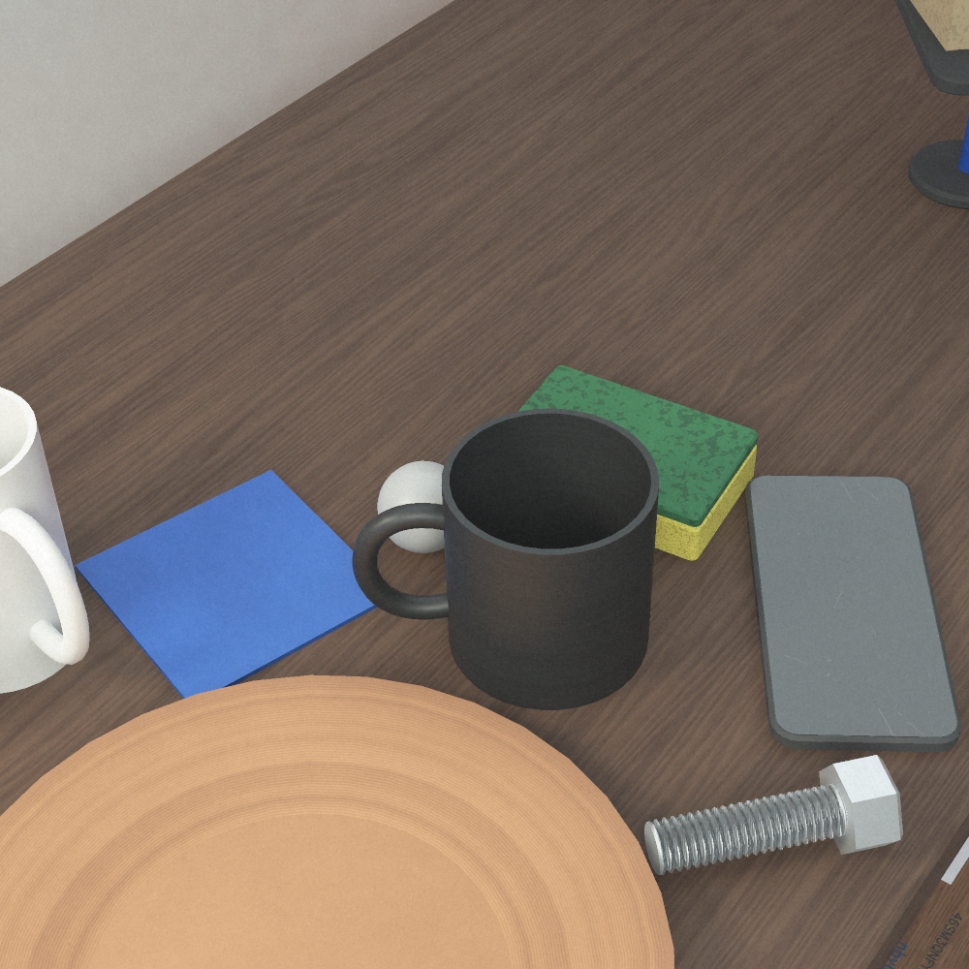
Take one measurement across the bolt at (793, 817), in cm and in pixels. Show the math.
Actual size ≈ 9.2 cm
Endpoints: (647, 849), (899, 795)
Apparent size = √((899 - 647)² + (849 - 795)²) = 258 px
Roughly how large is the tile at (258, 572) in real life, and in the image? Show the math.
Actual size ≈ 10.0 cm
Endpoints: (131, 636), (335, 534)
Apparent size = √((335 - 131)² + (636 - 534)²) = 228 px
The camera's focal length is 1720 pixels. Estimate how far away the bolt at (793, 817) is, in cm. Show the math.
Distance = focal length · actual size / apparent size = 1720 · 9.2 / 258 = 61.3 cm
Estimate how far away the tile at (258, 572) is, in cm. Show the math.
Distance = focal length · actual size / apparent size = 1720 · 10.0 / 228 = 75.4 cm
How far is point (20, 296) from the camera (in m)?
0.898
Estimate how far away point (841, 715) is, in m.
0.671
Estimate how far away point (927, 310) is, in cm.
87.6
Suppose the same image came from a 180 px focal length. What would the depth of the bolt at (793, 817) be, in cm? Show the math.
Distance = focal length · actual size / apparent size = 180 · 9.2 / 258 = 6.4 cm
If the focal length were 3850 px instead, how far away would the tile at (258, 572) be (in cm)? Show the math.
Distance = focal length · actual size / apparent size = 3850 · 10.0 / 228 = 168.9 cm
